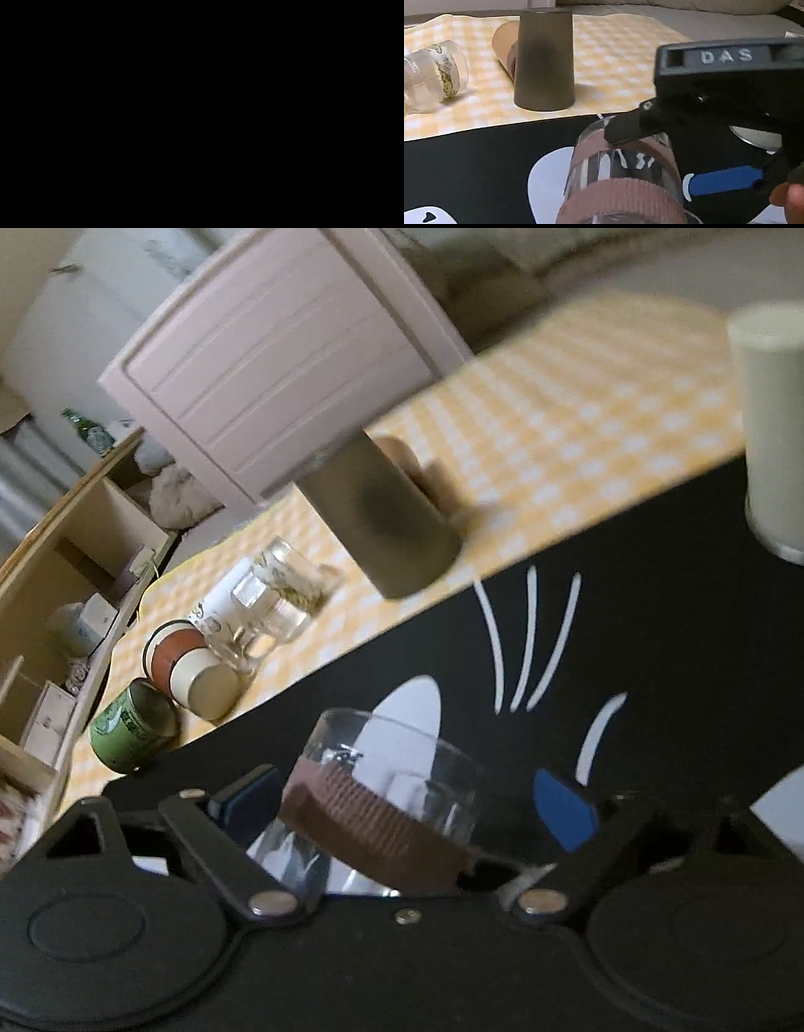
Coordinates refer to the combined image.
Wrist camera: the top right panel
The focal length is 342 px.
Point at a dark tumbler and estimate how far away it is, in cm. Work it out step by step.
Pixel: (545, 58)
Edge pixels: (515, 59), (573, 59)
Apparent size = 573 - 515 = 58 px
True size ≈ 6.6 cm
Depth = focal length × true size / apparent size = 342 × 6.6 / 58 = 38.9 cm
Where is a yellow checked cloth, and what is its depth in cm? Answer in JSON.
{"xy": [625, 44], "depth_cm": 62.6}
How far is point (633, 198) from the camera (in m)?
0.130
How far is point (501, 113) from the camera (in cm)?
36.6
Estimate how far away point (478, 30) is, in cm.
56.1
